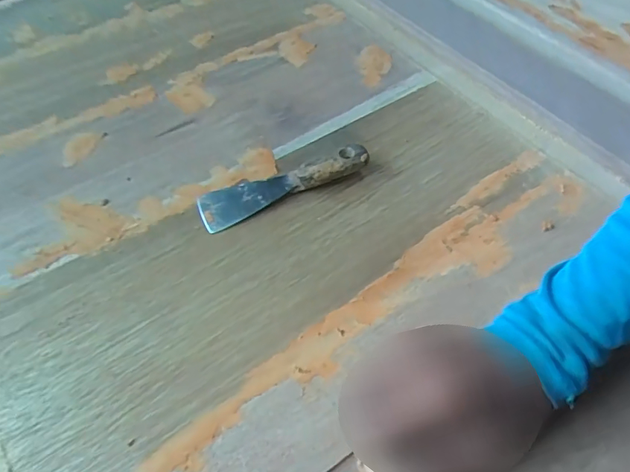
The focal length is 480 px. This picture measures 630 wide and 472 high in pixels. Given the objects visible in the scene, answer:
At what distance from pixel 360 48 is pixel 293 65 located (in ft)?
0.287

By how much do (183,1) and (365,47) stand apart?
26.9 cm

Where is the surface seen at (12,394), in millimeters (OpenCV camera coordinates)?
(-222, 116, 351)

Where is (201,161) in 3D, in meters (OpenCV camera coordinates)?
(-0.115, -0.075, 0.487)

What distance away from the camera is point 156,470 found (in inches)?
12.66

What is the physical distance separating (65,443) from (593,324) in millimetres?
358

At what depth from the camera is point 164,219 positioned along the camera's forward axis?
441 millimetres

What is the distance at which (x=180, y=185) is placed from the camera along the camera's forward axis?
46.8 cm

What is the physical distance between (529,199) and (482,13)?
1.052 feet

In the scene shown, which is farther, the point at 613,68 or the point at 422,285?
the point at 613,68

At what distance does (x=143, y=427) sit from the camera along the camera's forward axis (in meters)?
0.337

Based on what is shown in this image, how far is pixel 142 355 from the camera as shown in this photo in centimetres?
36.7

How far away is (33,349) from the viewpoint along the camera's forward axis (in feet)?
1.216

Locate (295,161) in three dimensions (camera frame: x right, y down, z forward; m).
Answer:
(-0.020, -0.075, 0.484)

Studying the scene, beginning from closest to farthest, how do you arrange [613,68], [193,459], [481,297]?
[193,459] < [481,297] < [613,68]

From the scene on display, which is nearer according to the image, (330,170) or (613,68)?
(330,170)

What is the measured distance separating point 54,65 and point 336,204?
0.392m

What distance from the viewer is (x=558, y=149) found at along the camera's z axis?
1.623 ft

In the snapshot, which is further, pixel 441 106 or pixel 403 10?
pixel 403 10

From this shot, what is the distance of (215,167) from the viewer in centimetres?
48.2

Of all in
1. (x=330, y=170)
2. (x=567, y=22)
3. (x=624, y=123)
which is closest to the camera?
(x=330, y=170)

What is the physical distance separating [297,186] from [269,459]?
0.237m

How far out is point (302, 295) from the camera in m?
0.396
